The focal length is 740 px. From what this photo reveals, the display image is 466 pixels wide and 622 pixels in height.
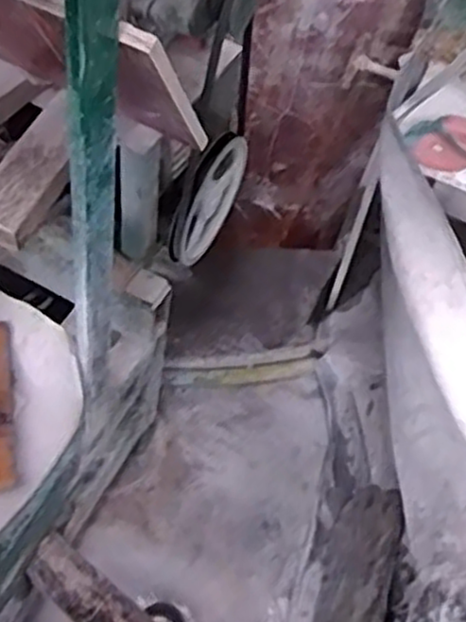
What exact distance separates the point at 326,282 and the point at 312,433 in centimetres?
35.1

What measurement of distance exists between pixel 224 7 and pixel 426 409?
1.971 ft

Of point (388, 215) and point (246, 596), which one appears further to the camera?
point (246, 596)

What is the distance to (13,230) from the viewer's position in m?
0.774

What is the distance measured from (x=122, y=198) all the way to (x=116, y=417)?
1.124 feet

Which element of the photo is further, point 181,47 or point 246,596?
point 246,596

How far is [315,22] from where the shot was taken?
122.2 cm

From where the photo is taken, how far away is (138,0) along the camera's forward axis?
31.55 inches

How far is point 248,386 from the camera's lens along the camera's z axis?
1.555m

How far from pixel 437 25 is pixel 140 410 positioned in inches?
31.06

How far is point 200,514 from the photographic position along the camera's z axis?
4.669 feet

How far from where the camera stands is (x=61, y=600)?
1027 mm

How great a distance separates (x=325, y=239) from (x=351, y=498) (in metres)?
0.594

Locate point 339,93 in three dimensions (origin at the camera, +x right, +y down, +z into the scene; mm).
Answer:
(203, -414, 1370)

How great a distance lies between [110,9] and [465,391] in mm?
581

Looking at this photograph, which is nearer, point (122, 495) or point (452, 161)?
point (452, 161)

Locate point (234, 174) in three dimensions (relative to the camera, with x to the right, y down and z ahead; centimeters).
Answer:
(0.3, -21.5, 114.5)

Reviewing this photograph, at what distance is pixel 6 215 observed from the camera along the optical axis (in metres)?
0.781

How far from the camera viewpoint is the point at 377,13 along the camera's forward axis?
3.970 ft

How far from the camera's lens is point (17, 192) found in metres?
0.796

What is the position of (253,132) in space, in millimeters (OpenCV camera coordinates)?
(41, -357, 1449)
